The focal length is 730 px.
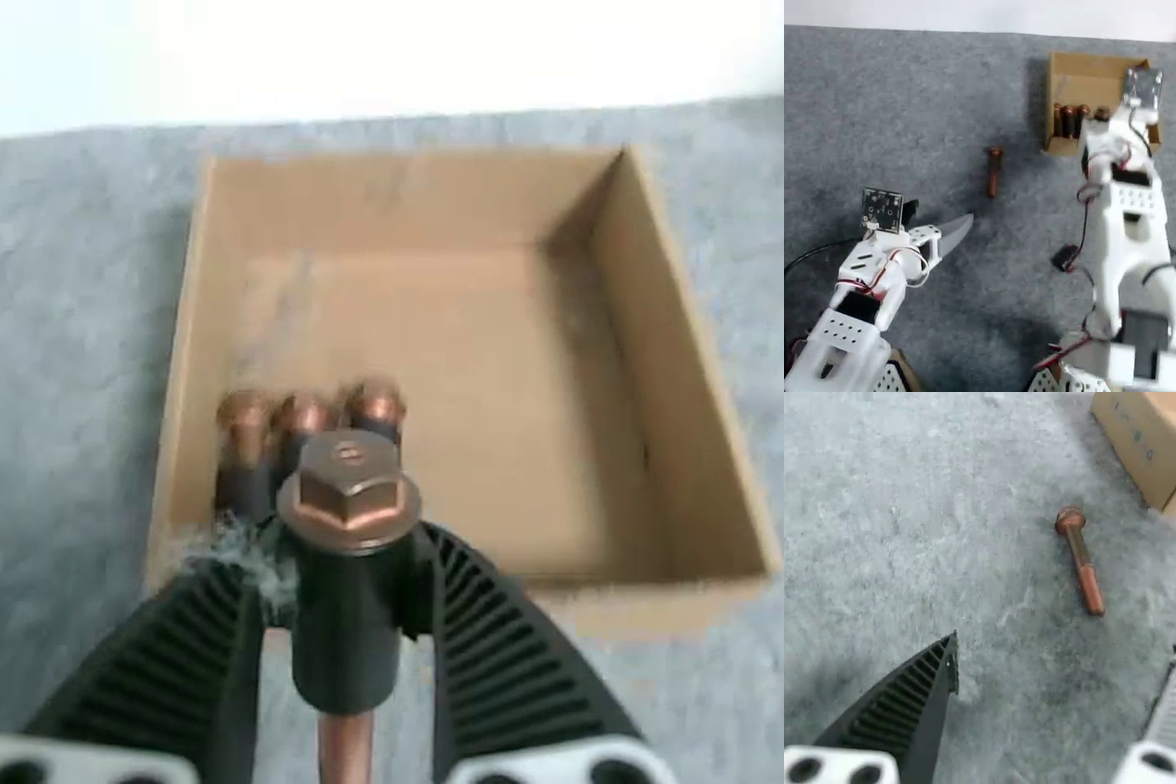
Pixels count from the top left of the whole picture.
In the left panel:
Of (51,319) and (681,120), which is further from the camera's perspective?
(681,120)

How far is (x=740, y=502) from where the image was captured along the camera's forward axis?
20.4 cm

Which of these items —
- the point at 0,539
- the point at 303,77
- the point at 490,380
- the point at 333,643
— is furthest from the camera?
the point at 303,77

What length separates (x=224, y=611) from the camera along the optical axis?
0.328ft

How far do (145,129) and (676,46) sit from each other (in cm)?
26.4

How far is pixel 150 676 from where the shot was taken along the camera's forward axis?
0.088m

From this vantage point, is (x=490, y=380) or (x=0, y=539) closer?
(x=0, y=539)

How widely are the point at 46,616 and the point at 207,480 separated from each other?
6.3 cm

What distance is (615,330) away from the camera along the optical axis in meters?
0.294

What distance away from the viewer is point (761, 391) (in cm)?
28.7

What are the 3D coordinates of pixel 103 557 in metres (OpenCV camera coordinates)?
(-0.093, 0.054, 0.239)

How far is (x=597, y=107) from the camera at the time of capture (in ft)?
1.273

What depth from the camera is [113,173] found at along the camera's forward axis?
34.7cm

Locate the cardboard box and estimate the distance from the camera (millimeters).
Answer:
(662, 328), 253 millimeters

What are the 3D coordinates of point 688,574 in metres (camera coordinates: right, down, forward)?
(0.092, 0.057, 0.231)

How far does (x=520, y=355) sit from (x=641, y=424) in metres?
0.054

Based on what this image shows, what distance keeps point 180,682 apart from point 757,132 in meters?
0.400

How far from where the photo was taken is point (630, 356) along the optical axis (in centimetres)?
27.6
